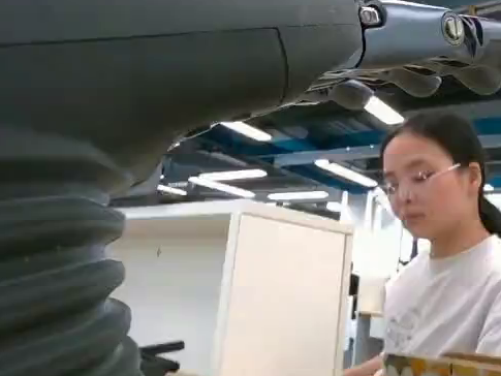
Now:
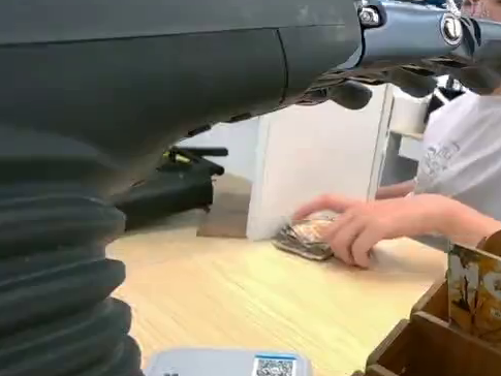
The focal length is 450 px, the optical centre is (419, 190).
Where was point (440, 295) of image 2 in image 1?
out of view
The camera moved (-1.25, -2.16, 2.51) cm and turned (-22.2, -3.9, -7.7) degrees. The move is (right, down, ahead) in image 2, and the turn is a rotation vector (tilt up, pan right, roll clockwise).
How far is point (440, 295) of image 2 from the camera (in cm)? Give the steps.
Match in image 1: out of view, so can't triangulate
Depth by eye ≈ 16.1 cm
